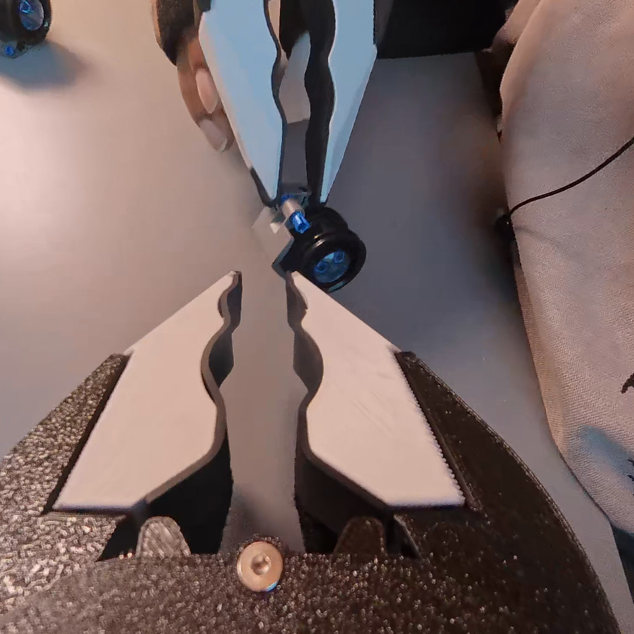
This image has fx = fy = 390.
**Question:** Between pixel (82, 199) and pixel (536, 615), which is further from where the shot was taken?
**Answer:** Pixel (82, 199).

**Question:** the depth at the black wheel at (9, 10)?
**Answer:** Approx. 18.1 cm.

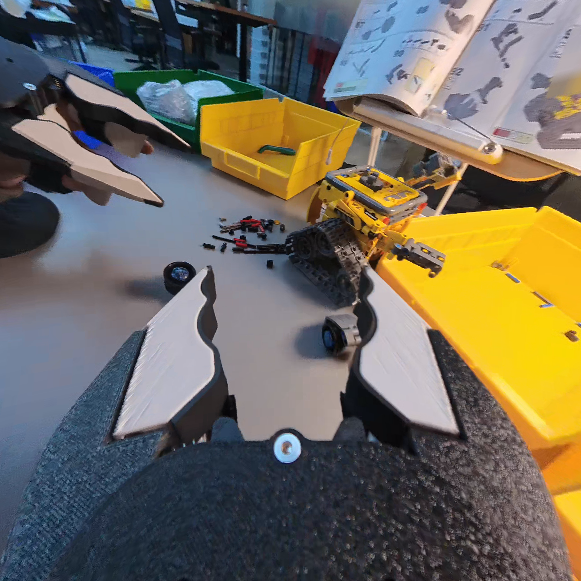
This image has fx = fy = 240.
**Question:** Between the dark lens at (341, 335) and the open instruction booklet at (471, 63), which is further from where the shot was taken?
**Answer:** The open instruction booklet.

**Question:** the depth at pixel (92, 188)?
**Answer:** Approx. 22.1 cm.

